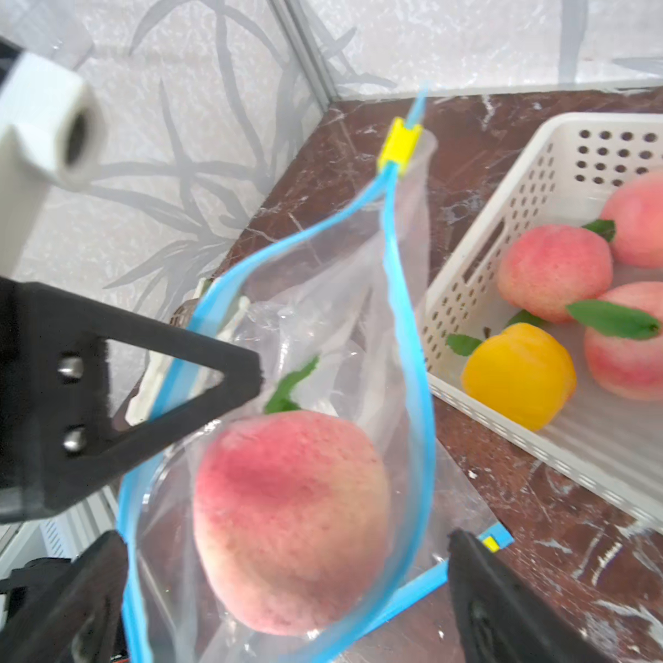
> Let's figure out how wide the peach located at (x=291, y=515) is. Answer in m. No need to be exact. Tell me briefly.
Around 0.07 m, I'd say.
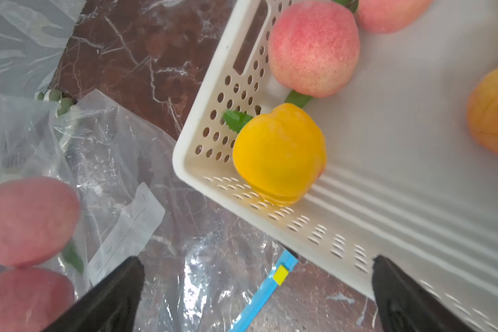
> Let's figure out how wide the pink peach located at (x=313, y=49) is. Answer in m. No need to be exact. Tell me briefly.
Around 0.07 m, I'd say.
